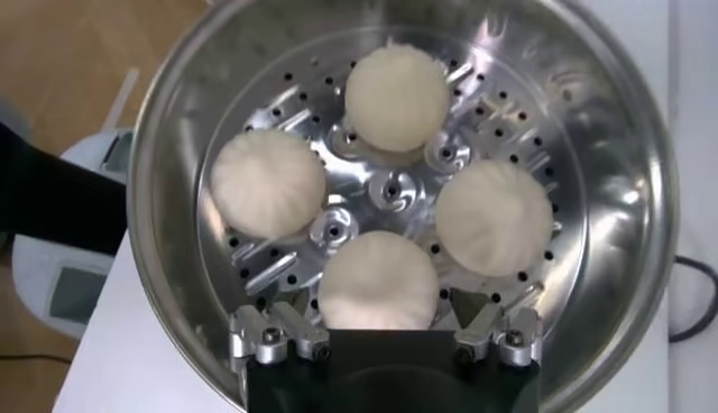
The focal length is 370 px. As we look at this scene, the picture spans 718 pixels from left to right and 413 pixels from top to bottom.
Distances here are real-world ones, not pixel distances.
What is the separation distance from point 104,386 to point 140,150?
302 mm

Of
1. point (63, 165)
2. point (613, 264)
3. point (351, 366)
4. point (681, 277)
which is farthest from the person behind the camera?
point (63, 165)

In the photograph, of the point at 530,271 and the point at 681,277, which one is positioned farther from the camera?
the point at 681,277

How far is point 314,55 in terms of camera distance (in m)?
0.301

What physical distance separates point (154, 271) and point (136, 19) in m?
1.649

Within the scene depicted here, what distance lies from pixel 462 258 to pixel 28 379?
4.838 ft

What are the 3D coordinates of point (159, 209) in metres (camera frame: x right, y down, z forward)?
(-0.116, -0.001, 0.211)

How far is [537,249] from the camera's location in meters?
0.229

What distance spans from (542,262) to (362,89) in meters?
0.172

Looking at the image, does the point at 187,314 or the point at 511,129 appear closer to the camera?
the point at 187,314

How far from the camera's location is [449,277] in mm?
261

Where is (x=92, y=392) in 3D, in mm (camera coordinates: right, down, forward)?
(-271, 182, 370)

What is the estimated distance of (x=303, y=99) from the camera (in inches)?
11.48

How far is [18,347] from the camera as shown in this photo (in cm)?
114.8

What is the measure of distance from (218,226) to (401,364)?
0.174 meters

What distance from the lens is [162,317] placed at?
0.583 ft

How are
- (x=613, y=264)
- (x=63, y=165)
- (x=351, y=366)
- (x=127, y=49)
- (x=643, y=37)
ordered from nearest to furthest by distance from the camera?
1. (x=351, y=366)
2. (x=613, y=264)
3. (x=643, y=37)
4. (x=63, y=165)
5. (x=127, y=49)

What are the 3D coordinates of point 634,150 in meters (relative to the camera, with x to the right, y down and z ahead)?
(0.155, -0.034, 0.211)

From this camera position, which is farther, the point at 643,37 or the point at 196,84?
the point at 643,37

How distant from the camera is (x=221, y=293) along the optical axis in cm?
24.5

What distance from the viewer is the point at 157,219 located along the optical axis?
206mm

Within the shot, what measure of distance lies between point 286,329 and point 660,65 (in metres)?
0.559

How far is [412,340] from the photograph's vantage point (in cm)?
15.4
